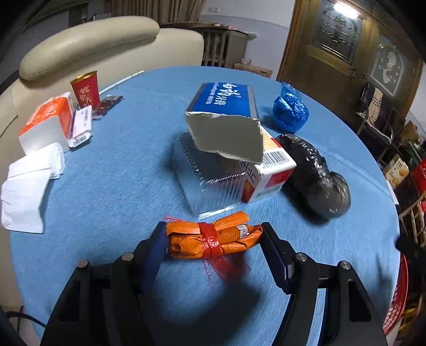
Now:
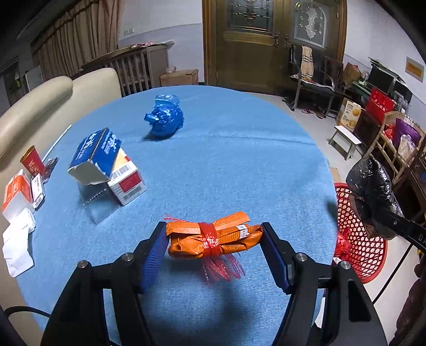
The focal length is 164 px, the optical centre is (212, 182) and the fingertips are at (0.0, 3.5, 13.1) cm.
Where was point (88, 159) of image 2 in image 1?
[247, 114]
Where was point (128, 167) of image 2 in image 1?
[283, 156]
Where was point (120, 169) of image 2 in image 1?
[272, 154]
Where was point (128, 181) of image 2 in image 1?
[280, 176]
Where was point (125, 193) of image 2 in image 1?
[264, 188]
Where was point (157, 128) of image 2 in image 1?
[285, 119]
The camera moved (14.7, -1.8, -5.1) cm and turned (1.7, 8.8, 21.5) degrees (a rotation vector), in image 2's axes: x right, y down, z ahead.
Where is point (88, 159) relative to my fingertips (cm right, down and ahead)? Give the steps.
In image 1: (247, 114)
Lens distortion: too large to triangulate
Depth ≈ 15.9 cm
Right of the camera ≈ -15.3 cm
Down from the camera ≈ -2.9 cm
Offset = (right, down, depth) − fingertips = (-15.3, -2.9, 15.9) − (0.0, 3.5, 13.1) = (-15.3, -6.4, 2.8) cm
Between the fingers? no
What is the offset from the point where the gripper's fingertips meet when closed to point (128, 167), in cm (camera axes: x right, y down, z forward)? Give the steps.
In image 1: (283, 156)
Lens distortion: too large to triangulate
Depth ≈ 20.3 cm
Right of the camera ≈ -11.5 cm
Down from the camera ≈ -2.1 cm
Offset = (right, down, depth) − fingertips = (-11.5, -2.1, 20.3) − (0.0, 3.5, 13.1) = (-11.5, -5.6, 7.2) cm
Between the fingers? no
